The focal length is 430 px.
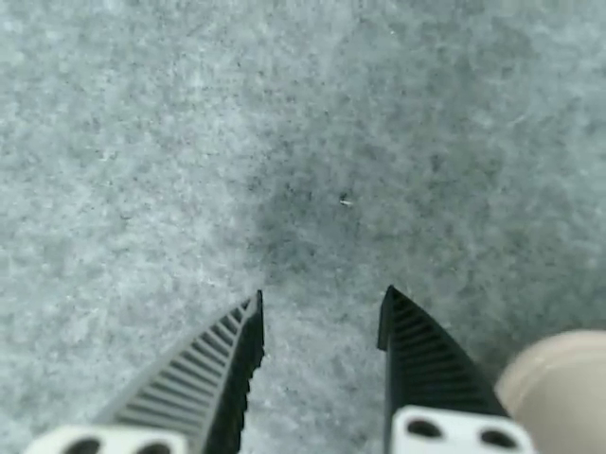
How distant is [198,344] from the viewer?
10.0cm

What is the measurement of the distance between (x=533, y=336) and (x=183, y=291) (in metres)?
0.102

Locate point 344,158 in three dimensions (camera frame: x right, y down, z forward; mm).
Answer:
(13, -16, 110)

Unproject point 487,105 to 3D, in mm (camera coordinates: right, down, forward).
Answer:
(48, -29, 108)

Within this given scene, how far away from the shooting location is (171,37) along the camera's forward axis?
10.3cm

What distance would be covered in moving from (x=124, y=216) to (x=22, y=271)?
0.113 ft

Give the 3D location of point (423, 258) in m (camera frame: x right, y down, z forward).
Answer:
(0.036, 0.010, 0.120)

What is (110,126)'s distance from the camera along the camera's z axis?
10.9 cm

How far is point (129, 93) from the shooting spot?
0.350ft

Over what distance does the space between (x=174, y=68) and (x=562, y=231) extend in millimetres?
111

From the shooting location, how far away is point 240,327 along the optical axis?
0.107 meters

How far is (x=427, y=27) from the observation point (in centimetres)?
10.5

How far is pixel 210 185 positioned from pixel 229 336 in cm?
3.8

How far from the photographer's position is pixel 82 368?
5.03 inches

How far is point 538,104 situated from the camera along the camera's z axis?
109 millimetres

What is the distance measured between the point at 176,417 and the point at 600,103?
0.405ft

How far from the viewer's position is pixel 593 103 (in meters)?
0.110
